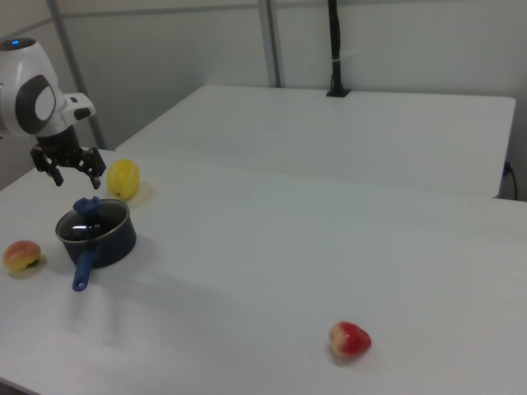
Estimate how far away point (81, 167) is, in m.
1.067
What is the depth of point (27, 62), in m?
0.870
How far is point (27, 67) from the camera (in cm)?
86.8
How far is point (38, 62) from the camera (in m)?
0.890
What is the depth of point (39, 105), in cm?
86.1
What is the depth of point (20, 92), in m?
0.837
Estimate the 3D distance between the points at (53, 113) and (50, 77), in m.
0.070
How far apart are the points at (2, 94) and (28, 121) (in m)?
0.057
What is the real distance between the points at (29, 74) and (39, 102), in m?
0.054
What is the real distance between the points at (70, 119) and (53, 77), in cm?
9.1
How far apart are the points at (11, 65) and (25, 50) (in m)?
0.035
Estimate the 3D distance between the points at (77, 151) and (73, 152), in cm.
0.9
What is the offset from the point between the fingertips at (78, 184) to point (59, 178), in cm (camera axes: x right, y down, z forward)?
-4.3, -1.3, 0.0
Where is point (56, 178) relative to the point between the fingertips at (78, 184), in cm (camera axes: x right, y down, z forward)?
-4.5, -1.3, -1.3
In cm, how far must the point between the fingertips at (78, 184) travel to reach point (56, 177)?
4.9
